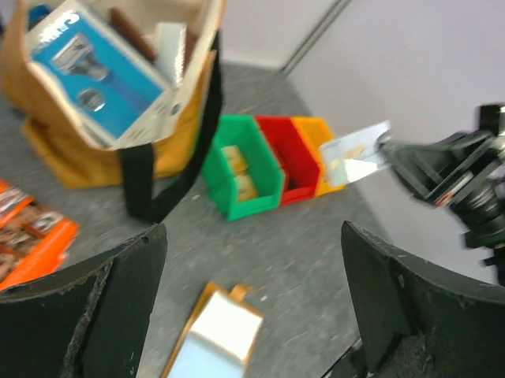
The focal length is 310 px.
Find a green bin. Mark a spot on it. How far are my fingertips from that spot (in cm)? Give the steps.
Where the fingertips would meet: pixel (253, 230), depth ≈ 14.9 cm
Green bin: pixel (239, 130), depth ≈ 59.9 cm
Forward = object depth - fingertip depth = 59.9 - 14.9 = 45.0 cm
Right of the fingertips ≈ -3.2 cm
Down from the fingertips ≈ -13.5 cm
Distance = √(forward² + right² + down²) = √(45.0² + (-3.2)² + (-13.5)²) = 47.1 cm
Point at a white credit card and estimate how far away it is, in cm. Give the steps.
Position in the image: (351, 157)
Opposite edges: (351, 133), (367, 175)
Size in the image = √((367 - 351)² + (175 - 133)²) = 45 px
True size ≈ 5.2 cm
Depth = focal length · true size / size in the image = 310 · 5.2 / 45 = 35.8 cm
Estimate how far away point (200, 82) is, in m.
0.369
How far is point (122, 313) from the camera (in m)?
0.099
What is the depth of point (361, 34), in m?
0.823
